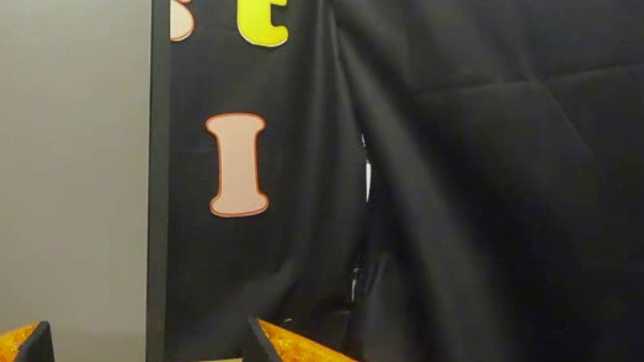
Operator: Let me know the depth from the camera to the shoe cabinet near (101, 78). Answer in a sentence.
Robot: The z-distance from the camera to the shoe cabinet near (101, 78) is 256 millimeters.
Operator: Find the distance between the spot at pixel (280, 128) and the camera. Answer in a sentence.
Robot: The range from the camera to the spot at pixel (280, 128) is 1116 millimeters.
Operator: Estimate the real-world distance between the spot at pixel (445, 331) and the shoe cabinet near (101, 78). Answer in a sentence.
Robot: distance from the spot at pixel (445, 331) to the shoe cabinet near (101, 78) is roughly 879 millimeters
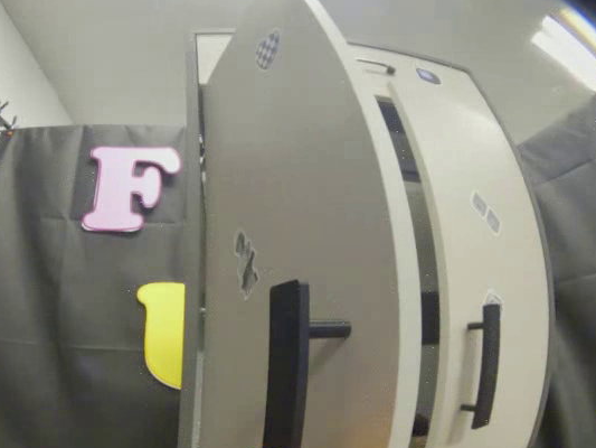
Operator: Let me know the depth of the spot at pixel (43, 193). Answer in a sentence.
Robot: The z-distance from the camera to the spot at pixel (43, 193) is 889 millimeters.
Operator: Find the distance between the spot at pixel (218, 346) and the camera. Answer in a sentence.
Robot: The range from the camera to the spot at pixel (218, 346) is 300 millimeters.
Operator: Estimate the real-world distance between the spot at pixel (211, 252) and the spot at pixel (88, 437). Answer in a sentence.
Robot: distance from the spot at pixel (211, 252) to the spot at pixel (88, 437) is roughly 769 millimeters
